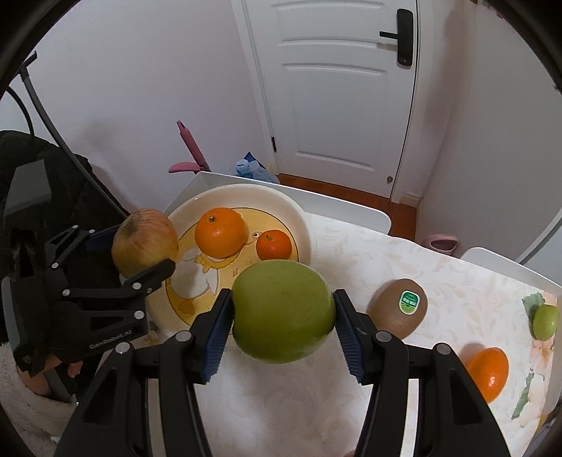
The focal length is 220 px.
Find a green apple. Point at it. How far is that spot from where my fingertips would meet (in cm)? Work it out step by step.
Where the fingertips would meet: at (283, 299), depth ≈ 12.9 cm
Green apple: at (283, 303), depth ≈ 9.2 cm
Forward = object depth − fingertip depth = 9.2 − 12.9 = -3.7 cm
Right of the fingertips ≈ 0.0 cm
Down from the fingertips ≈ -0.9 cm
Straight-line distance = √(forward² + right² + down²) = √((-3.7)² + 0.0² + (-0.9)²) = 3.8 cm
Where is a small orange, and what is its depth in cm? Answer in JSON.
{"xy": [221, 235], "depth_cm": 21.1}
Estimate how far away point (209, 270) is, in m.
0.232
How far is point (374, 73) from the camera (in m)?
0.646
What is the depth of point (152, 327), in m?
0.201
